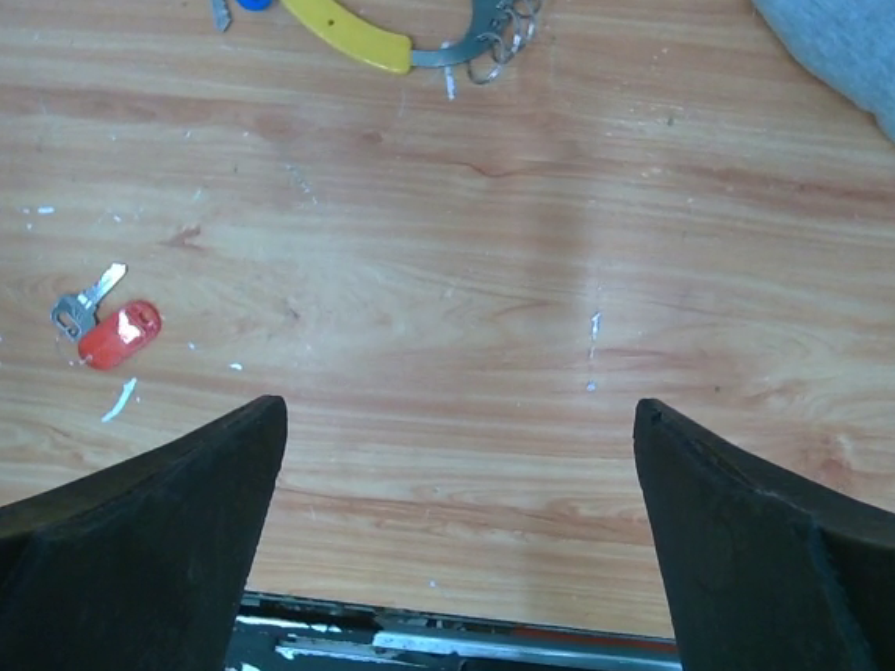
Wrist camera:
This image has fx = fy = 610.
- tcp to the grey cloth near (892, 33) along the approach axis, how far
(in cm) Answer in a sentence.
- Projected onto the approach axis, the distance from the fingertips to the grey cloth near (892, 33) comes to 17.5 centimetres.
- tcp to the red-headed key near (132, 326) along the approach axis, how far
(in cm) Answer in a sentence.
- Projected onto the approach axis, the distance from the fingertips to the red-headed key near (132, 326) comes to 12.9 centimetres.
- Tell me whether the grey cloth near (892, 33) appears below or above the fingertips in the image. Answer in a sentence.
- The grey cloth near (892, 33) appears above the fingertips in the image.
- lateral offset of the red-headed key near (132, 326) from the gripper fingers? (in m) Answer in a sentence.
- Compared with the fingertips, the red-headed key near (132, 326) sits off to the side by 0.180 metres to the left.
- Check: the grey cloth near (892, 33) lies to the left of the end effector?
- No
